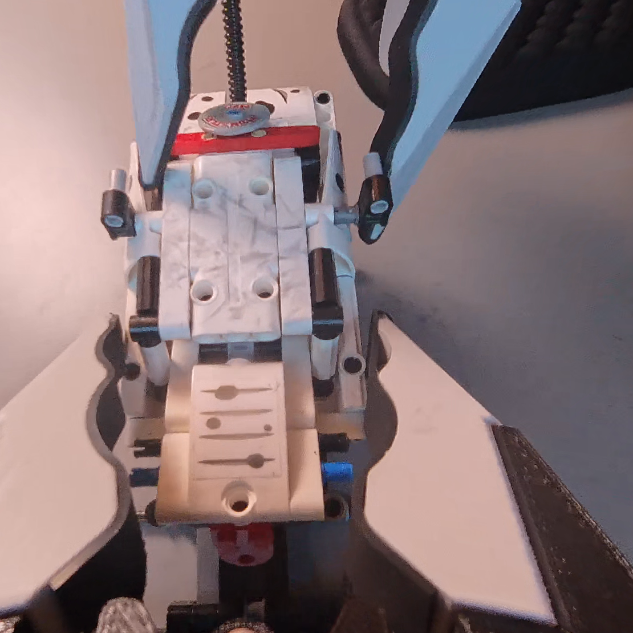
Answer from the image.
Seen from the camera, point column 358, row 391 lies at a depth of 13.0 cm.
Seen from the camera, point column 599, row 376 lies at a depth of 21.1 cm.
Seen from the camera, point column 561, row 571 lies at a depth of 6.7 cm.
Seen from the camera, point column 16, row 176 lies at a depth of 24.3 cm.
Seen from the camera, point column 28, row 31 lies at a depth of 30.5 cm.
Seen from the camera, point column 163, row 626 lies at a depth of 14.6 cm.
